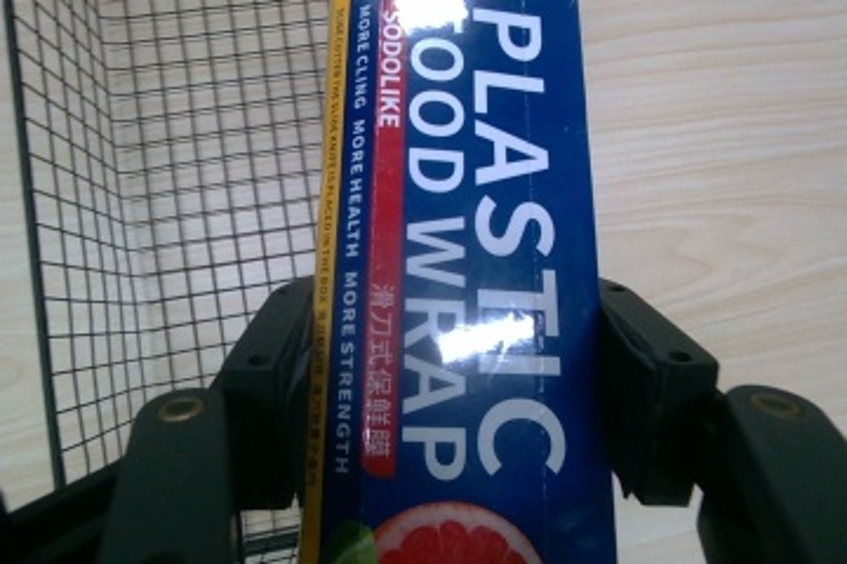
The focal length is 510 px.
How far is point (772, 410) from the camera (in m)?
0.066
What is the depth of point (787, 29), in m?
0.282
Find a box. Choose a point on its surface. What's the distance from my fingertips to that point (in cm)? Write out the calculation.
Where the fingertips would meet: pixel (441, 316), depth: about 11.4 cm
Box: pixel (457, 471), depth: about 7.8 cm
Forward = object depth - fingertip depth = 7.8 - 11.4 = -3.6 cm
Right of the fingertips: about 0.0 cm
Down from the fingertips: about 2.2 cm
Distance = sqrt(forward^2 + right^2 + down^2) = sqrt((-3.6)^2 + 0.0^2 + 2.2^2) = 4.2 cm
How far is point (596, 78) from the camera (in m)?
0.272
